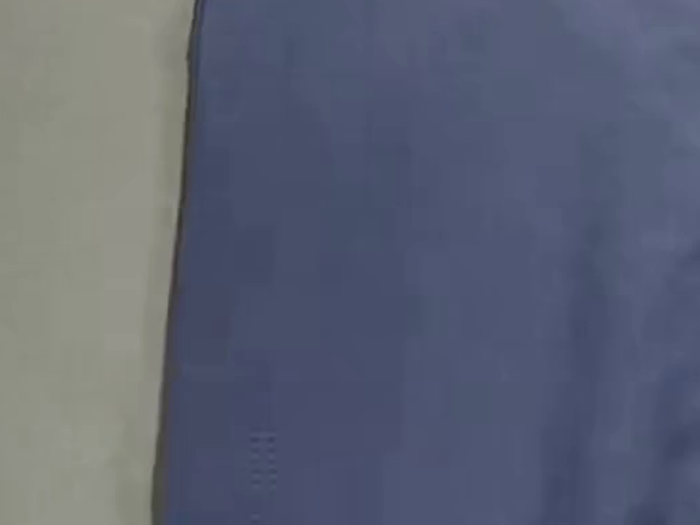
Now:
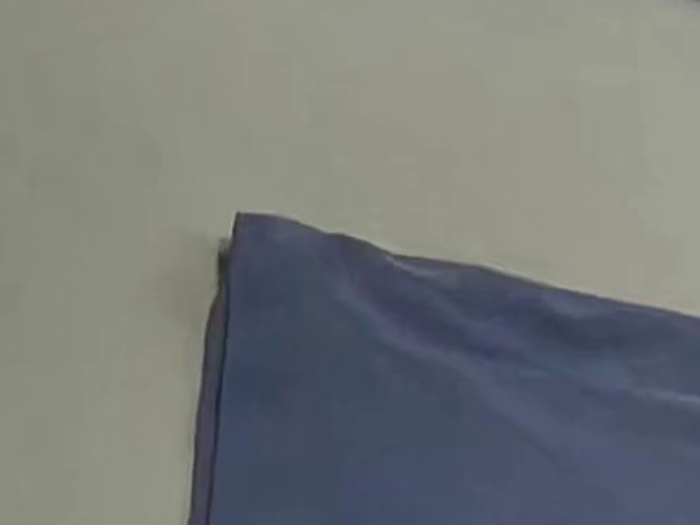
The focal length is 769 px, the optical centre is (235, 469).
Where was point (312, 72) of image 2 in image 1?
out of view
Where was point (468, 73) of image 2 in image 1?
out of view
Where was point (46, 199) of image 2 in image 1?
out of view
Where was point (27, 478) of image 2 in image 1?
out of view
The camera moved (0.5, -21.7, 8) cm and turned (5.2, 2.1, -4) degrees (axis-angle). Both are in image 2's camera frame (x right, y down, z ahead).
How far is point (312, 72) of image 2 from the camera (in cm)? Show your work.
Match in image 1: out of view, so can't triangulate
Estimated depth ≈ 36.0 cm
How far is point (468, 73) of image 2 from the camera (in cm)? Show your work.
Match in image 1: out of view, so can't triangulate
Estimated depth ≈ 39.0 cm
